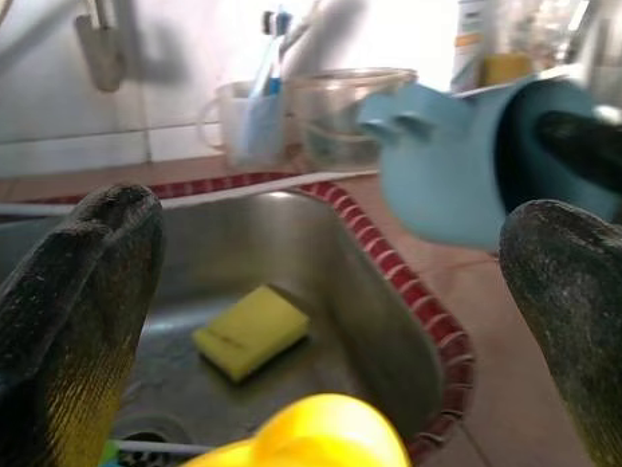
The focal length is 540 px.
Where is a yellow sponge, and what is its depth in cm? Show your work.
Location: (262, 325)
Edges: (211, 360), (290, 305)
Size in the image = √((290 - 211)² + (360 - 305)²) = 96 px
Physical size ≈ 9.6 cm
Depth = focal length · physical size / size in the image = 540 · 9.6 / 96 = 54.0 cm
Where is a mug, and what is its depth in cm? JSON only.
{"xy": [465, 160], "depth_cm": 23.2}
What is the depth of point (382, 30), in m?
0.615
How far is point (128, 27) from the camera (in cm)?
53.9
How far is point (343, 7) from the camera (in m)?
0.594
